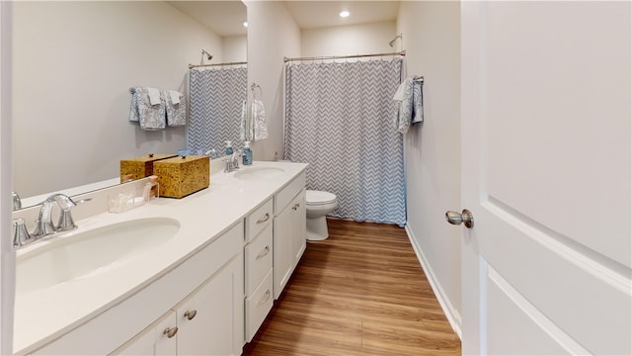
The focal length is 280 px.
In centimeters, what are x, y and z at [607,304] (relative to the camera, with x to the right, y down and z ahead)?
(41, 18, 39)

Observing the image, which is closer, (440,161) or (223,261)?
(223,261)

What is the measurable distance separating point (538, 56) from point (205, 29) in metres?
1.80

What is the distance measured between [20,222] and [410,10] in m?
3.07

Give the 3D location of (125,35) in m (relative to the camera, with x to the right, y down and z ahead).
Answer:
(-0.80, -0.60, 1.17)

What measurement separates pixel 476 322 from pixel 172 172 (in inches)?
50.8

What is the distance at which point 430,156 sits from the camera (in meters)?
2.06

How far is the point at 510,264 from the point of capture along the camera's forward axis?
2.02 feet

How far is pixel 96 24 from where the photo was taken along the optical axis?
3.41 feet

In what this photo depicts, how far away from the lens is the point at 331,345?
144 cm

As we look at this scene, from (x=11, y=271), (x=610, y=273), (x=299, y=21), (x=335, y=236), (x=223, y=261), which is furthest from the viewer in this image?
(x=299, y=21)

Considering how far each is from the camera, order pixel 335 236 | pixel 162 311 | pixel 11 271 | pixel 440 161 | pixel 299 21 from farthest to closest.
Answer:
pixel 299 21 → pixel 335 236 → pixel 440 161 → pixel 162 311 → pixel 11 271

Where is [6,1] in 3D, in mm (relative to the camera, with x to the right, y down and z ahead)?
(-276, -157, 248)

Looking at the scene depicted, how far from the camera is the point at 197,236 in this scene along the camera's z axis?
2.89 ft

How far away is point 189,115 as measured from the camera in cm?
163

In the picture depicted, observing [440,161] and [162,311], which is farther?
[440,161]

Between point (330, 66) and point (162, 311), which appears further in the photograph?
point (330, 66)

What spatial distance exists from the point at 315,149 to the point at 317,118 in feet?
1.24

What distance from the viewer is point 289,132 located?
3.42 meters

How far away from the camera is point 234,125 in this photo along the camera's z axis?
7.00ft

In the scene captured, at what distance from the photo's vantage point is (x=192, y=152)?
1693 mm

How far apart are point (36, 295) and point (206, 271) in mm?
398

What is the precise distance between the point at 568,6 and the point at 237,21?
210 cm
